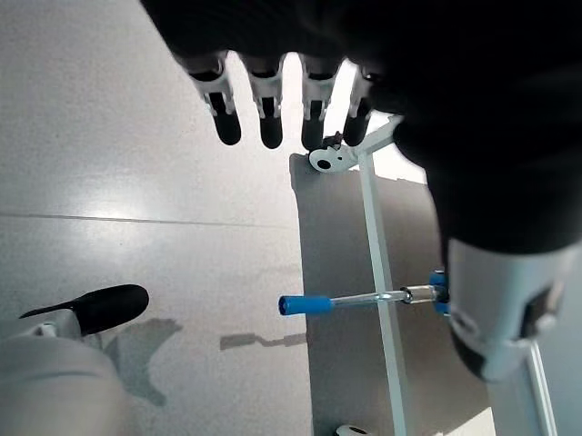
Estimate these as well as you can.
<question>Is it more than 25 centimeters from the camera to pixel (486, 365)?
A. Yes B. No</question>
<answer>B</answer>
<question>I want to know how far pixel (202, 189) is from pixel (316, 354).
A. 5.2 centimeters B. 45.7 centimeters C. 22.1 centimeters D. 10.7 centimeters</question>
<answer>B</answer>
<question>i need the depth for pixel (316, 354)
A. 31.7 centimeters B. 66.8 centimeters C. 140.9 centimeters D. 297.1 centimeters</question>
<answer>B</answer>
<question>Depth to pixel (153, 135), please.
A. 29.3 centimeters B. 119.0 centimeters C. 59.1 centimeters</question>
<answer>C</answer>
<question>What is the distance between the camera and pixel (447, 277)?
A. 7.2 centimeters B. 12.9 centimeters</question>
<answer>A</answer>
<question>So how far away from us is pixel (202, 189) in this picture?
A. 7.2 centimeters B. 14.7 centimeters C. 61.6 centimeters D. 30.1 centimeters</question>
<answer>C</answer>
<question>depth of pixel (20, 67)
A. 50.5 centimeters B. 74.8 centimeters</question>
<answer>A</answer>
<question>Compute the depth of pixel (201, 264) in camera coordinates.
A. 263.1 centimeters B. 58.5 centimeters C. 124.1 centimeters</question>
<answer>B</answer>
